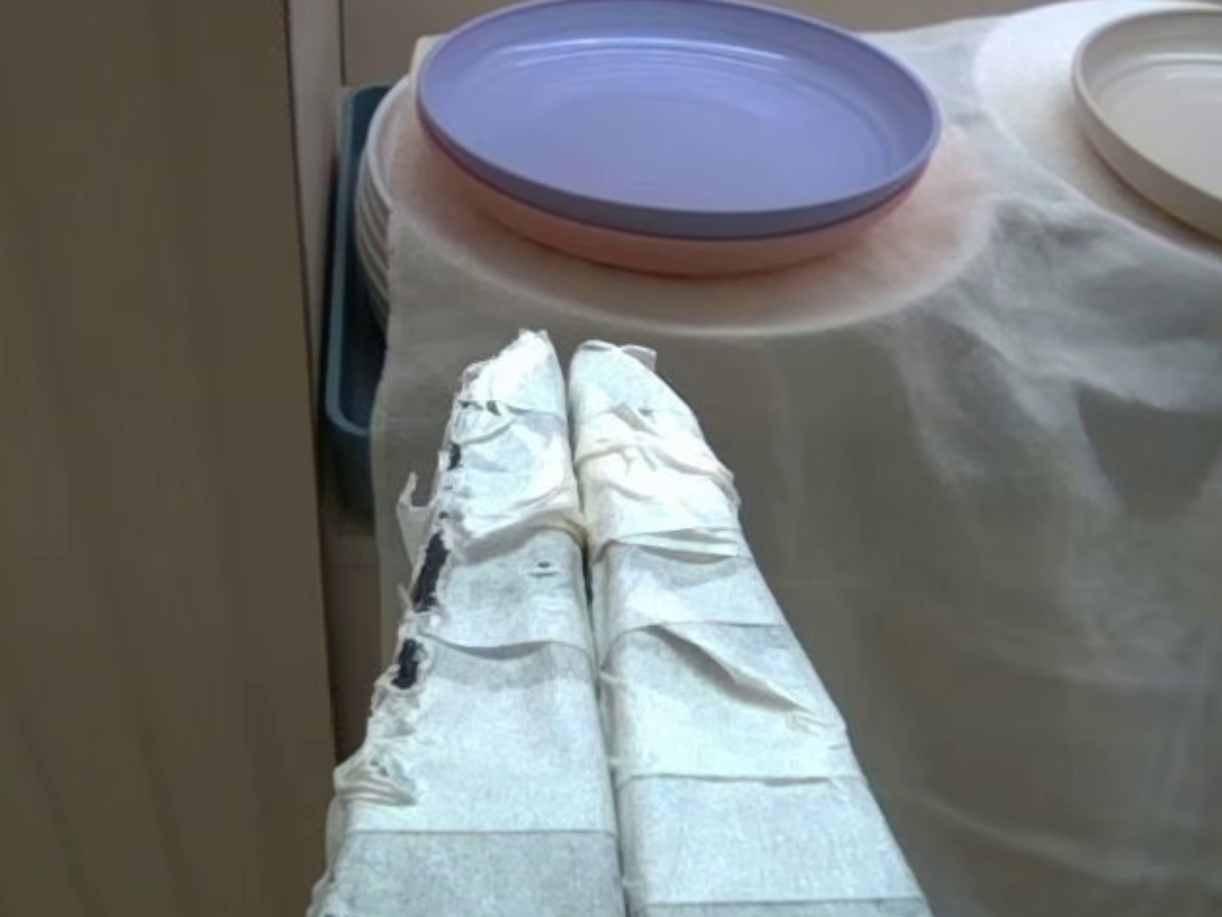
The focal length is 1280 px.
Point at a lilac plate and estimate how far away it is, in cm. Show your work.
Location: (667, 113)
Edge pixels: (419, 98), (938, 133)
Apparent size = sqrt((938 - 419)**2 + (133 - 98)**2) = 520 px
Actual size ~ 19.9 cm
Depth = focal length * actual size / apparent size = 1280 * 19.9 / 520 = 49.0 cm
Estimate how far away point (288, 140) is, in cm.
32.4
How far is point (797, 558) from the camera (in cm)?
43.7
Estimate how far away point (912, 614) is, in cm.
44.4
